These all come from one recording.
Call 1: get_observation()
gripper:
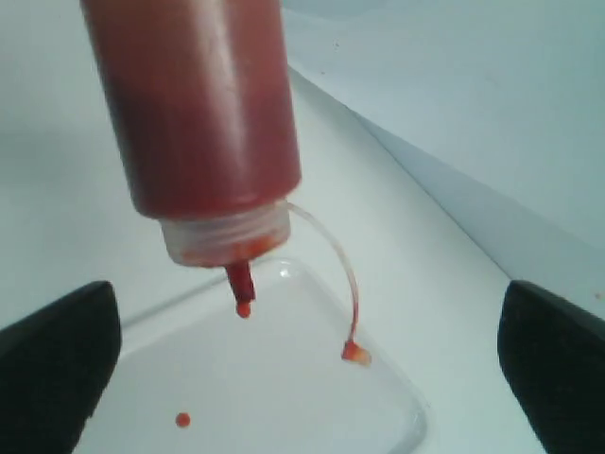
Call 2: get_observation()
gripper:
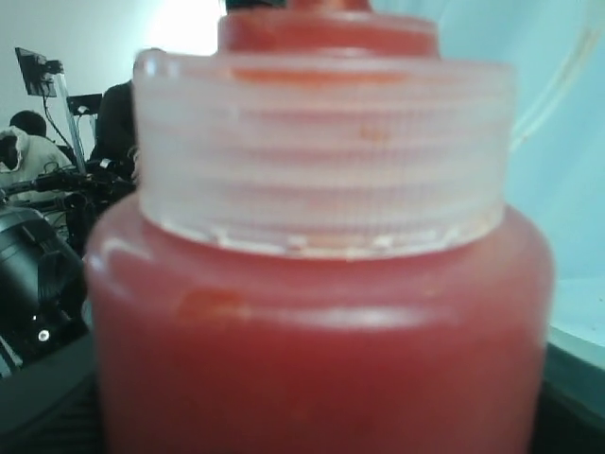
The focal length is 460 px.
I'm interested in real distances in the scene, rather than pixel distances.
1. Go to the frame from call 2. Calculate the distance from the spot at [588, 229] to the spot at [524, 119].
19.9 cm
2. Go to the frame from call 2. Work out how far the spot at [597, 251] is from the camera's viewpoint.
61.7 cm
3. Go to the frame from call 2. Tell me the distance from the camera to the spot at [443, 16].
96.0 cm
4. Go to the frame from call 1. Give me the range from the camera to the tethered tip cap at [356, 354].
38.9 cm
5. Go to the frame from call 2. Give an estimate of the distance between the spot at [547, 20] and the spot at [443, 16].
32.6 cm
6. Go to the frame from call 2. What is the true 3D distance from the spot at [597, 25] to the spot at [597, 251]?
28.4 cm
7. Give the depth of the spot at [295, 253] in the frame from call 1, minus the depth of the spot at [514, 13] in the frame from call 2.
-28.3 cm
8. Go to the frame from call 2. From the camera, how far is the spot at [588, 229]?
63.0 cm
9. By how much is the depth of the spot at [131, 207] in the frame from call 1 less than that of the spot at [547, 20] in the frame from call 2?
22.5 cm
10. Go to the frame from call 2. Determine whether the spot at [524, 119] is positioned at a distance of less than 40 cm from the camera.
No
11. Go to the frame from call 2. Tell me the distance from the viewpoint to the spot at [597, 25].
57.5 cm
